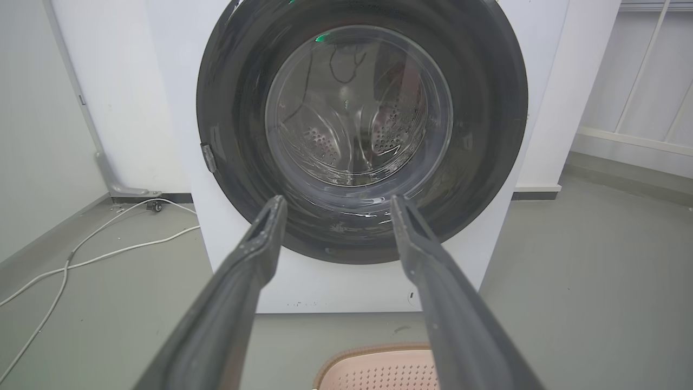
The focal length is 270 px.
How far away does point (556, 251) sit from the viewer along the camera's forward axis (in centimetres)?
89.8

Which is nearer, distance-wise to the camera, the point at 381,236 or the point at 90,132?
the point at 381,236

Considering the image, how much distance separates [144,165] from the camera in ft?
3.659

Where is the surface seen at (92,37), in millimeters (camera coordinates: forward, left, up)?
(870, 883, 520)

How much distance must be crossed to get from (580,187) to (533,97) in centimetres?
131.7

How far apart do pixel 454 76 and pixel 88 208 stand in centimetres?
137.4

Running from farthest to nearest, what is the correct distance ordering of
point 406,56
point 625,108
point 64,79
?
point 625,108
point 64,79
point 406,56

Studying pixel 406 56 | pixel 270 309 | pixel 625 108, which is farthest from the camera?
pixel 625 108

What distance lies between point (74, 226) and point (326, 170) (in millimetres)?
1208

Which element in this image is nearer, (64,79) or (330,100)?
(330,100)

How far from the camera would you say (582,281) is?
2.528 feet

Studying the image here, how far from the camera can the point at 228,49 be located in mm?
364

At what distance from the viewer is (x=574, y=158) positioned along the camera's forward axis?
1544 millimetres

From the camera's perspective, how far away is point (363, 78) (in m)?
0.444

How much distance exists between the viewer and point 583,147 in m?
1.549

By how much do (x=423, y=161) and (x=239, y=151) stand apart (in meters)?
0.321

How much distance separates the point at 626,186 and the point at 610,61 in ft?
2.199

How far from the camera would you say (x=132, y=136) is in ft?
3.445

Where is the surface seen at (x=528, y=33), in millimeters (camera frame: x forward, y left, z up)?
(387, -276, 231)

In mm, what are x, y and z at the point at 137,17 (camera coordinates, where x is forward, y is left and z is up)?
(843, 692, 562)

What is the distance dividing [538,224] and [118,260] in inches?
61.72

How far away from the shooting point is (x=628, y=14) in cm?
122.3

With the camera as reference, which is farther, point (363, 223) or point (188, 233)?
point (188, 233)
